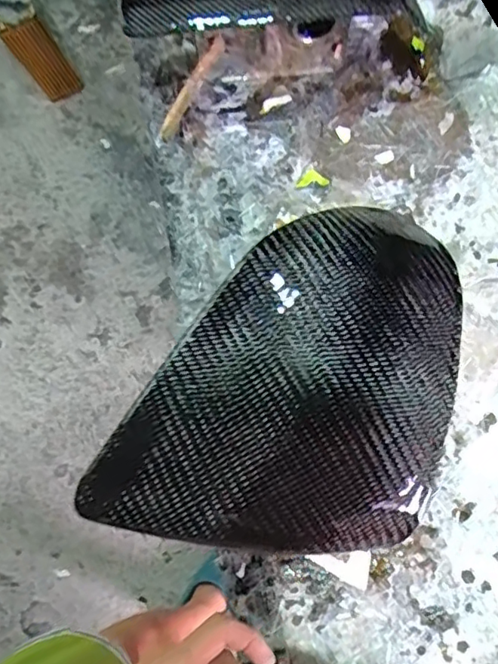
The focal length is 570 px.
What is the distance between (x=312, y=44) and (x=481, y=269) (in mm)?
286

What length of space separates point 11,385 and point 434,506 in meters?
1.125

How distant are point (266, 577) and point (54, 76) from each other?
151.0 centimetres

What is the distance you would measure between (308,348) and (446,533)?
276mm

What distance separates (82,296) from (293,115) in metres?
0.914

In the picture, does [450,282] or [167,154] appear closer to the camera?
[450,282]

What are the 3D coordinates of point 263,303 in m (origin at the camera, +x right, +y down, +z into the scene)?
(0.008, -0.015, 0.308)

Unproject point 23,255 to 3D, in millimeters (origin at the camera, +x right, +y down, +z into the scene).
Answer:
(-547, -187, 1441)

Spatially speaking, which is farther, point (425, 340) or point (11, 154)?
point (11, 154)

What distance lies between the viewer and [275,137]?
1.958ft

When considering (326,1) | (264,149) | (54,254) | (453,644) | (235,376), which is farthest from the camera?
(54,254)

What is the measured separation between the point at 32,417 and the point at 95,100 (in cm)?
79.1

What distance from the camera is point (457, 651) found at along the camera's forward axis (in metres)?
0.457

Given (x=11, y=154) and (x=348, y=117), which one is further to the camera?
(x=11, y=154)

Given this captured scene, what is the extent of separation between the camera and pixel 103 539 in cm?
124.9

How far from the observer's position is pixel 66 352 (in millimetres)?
1351

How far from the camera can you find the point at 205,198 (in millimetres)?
587

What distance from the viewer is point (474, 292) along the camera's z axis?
0.534m

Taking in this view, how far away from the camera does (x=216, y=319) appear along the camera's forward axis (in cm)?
30.2

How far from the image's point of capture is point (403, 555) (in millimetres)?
482

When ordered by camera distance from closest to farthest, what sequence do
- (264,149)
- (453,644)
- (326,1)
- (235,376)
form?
(235,376) < (453,644) < (326,1) < (264,149)

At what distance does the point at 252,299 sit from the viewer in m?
0.306

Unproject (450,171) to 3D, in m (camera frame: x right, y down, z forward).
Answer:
(0.207, -0.165, 0.570)
